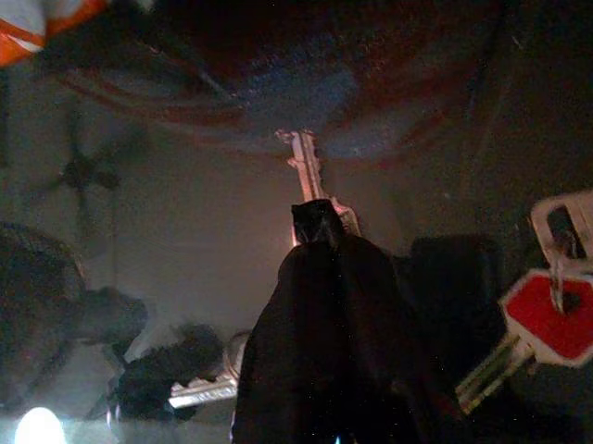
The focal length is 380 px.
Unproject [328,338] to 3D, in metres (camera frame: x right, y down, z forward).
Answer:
(0.005, 0.020, 0.063)

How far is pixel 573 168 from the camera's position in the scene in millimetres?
114

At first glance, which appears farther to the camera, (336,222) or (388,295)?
(336,222)

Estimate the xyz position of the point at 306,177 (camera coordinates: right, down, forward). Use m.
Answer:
(0.003, -0.013, 0.128)

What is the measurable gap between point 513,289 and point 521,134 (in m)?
0.05

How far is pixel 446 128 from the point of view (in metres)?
0.13

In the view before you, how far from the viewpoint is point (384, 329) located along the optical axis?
6.3cm

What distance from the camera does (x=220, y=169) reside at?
0.15 metres

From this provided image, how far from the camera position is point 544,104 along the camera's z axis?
12.1cm

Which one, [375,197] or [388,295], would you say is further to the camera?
[375,197]

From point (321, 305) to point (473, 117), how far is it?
0.10m

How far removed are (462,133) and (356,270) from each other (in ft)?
0.26

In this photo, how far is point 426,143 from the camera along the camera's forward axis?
0.428 ft

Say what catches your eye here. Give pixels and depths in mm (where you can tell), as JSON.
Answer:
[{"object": "silver key", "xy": [302, 163], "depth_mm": 132}, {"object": "red-tagged key", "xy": [546, 319]}]

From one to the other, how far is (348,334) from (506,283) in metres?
0.07

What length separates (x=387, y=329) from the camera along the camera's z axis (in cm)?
6.3

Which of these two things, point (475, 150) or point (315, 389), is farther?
point (475, 150)

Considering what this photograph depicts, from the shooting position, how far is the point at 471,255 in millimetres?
119
